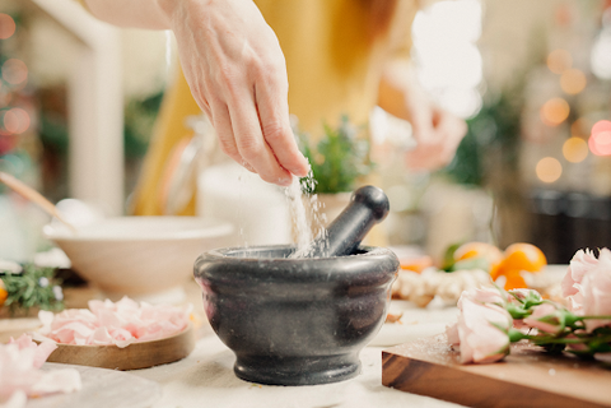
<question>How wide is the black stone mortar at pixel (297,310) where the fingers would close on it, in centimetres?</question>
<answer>Somewhere near 11.9 centimetres.</answer>
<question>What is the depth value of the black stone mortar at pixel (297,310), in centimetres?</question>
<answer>It's roughly 49.9 centimetres from the lens.</answer>
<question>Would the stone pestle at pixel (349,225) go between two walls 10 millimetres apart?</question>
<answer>no</answer>
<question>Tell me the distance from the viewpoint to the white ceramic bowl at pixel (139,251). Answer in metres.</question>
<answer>Roughly 0.709 metres from the viewpoint.</answer>
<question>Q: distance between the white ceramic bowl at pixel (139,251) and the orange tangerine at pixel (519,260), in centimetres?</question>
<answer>Approximately 38.2 centimetres.</answer>
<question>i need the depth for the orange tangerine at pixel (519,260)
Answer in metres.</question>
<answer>It's roughly 0.787 metres from the lens.</answer>
